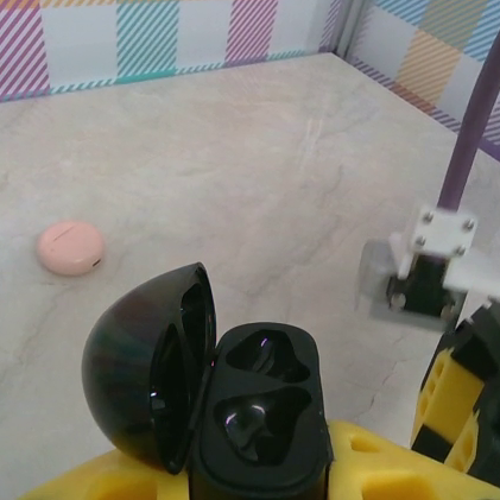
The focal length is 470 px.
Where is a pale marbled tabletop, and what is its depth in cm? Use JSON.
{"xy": [241, 143], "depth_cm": 53.7}
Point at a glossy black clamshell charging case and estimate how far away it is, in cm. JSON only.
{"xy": [263, 447], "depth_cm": 7.4}
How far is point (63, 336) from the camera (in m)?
0.322
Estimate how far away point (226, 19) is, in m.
0.649
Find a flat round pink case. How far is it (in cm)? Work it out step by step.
Pixel: (70, 245)
Opposite edges: (36, 248), (103, 248)
Size in the image = 103 - 36 = 67 px
Physical size ≈ 4.9 cm
Depth = focal length * physical size / size in the image = 470 * 4.9 / 67 = 34.4 cm
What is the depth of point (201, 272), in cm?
9.3
